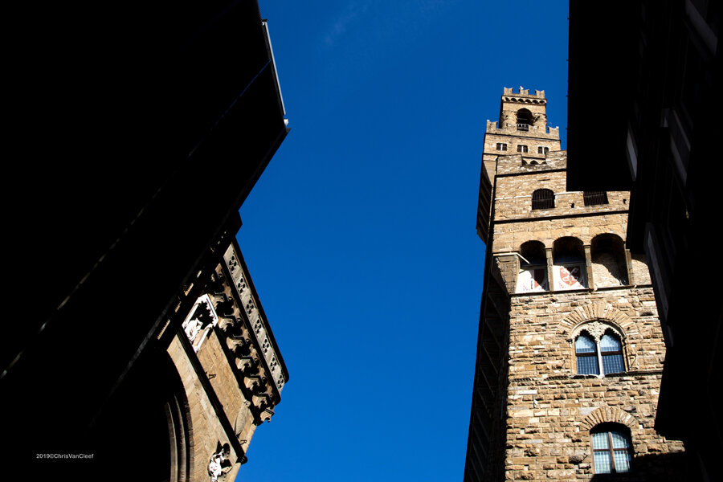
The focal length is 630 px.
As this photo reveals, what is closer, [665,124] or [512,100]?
[665,124]

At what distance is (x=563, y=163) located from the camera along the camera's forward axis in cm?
2406

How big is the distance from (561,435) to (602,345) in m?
3.18

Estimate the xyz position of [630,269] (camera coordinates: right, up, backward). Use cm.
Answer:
(781, -83, -1842)

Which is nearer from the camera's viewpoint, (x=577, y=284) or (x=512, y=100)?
(x=577, y=284)

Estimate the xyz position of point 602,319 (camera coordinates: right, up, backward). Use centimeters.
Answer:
(659, -214, -1731)

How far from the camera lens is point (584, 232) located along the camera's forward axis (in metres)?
20.3

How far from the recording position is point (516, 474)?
46.1 ft

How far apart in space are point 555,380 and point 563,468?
267cm

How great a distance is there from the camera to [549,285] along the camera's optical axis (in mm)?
19047

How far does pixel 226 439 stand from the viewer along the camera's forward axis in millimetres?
11711

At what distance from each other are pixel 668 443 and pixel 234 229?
33.4ft

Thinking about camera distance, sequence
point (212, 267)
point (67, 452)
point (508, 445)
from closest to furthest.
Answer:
point (67, 452), point (212, 267), point (508, 445)

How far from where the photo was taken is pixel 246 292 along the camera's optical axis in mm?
12547

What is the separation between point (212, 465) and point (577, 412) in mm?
8729

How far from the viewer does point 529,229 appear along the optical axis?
69.9 feet

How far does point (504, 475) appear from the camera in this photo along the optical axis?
1421 cm

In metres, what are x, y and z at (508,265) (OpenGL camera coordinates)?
(4.66, -0.78, -20.16)

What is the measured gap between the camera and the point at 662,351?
15.9 m

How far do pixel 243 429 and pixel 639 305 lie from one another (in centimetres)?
1120

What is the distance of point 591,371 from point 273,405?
8154 millimetres

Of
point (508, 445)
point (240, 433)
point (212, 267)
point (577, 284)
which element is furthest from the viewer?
point (577, 284)

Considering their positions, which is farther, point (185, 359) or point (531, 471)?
point (531, 471)
